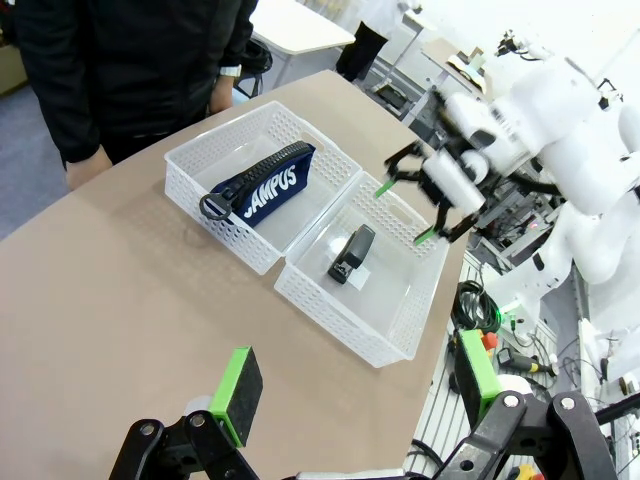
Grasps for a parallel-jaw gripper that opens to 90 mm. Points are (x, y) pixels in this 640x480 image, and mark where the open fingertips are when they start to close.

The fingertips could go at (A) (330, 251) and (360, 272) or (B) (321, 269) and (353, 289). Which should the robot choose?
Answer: A

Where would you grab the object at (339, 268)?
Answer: [[329, 242], [367, 270]]

